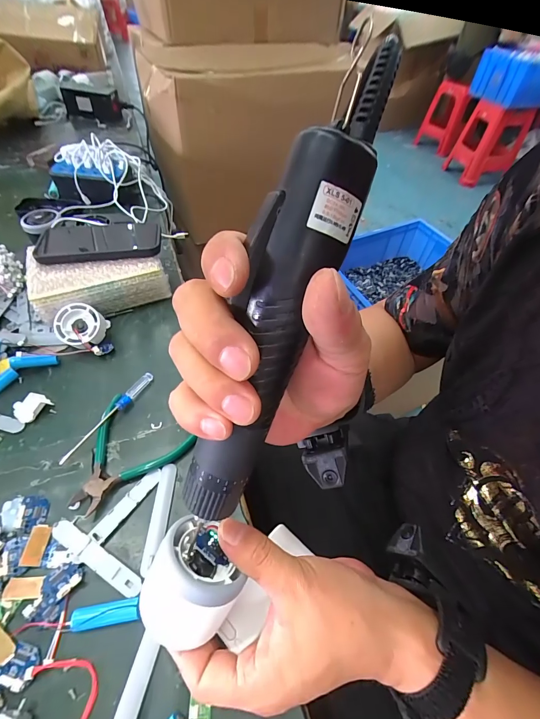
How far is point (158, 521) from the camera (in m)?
0.297
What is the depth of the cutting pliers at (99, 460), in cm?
32.8
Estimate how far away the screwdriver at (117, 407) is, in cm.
36.1
